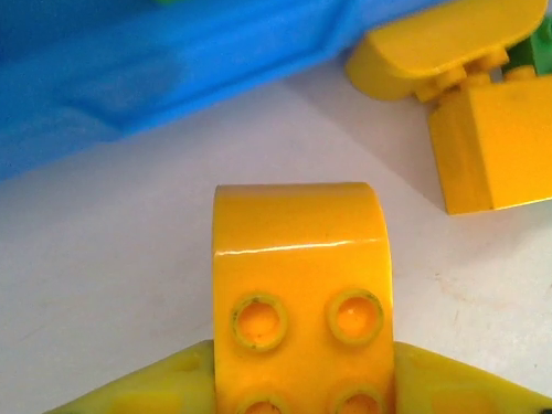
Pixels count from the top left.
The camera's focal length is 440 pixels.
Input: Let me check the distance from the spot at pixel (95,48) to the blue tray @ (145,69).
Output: 1.1cm
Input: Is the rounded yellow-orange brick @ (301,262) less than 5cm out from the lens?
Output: no
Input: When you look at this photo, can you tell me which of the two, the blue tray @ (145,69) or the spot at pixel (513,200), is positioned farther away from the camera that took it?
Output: the spot at pixel (513,200)
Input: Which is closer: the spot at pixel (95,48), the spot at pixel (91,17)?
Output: the spot at pixel (95,48)
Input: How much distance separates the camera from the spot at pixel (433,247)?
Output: 15.6cm
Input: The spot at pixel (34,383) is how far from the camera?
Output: 14.4cm
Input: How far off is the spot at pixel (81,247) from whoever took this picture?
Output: 14.8cm
